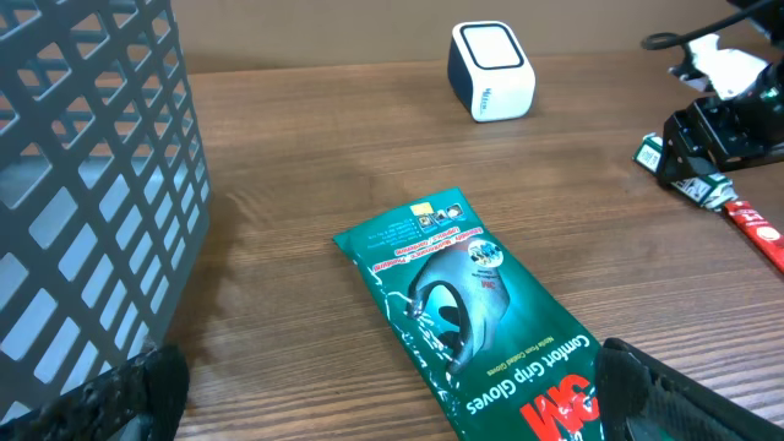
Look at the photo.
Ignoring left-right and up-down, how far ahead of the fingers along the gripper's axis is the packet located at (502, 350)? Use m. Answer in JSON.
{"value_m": 0.147}

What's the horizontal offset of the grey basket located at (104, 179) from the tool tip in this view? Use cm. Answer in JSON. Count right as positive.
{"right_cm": -14.1}

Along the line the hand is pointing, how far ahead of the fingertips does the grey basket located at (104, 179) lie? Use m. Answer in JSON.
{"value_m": 0.112}

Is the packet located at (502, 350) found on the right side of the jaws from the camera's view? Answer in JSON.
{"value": true}

